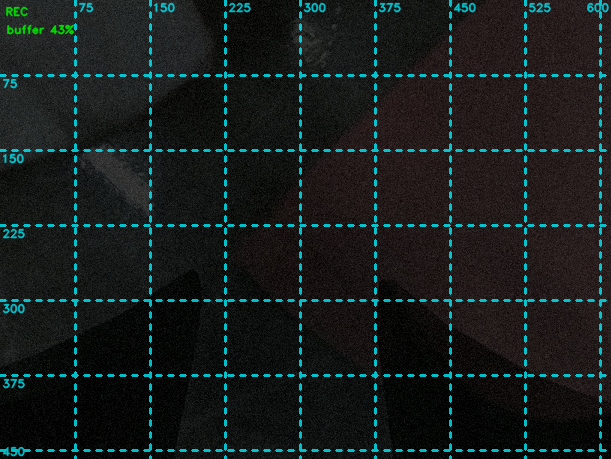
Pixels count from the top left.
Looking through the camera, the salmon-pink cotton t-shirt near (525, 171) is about 16 cm away.
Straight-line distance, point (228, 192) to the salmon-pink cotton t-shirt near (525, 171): 9 cm.
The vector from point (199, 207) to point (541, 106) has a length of 11 cm.
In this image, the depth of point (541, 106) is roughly 16 cm.
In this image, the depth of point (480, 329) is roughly 17 cm.
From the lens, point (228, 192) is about 15 cm away.
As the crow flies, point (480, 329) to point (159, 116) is 12 cm.
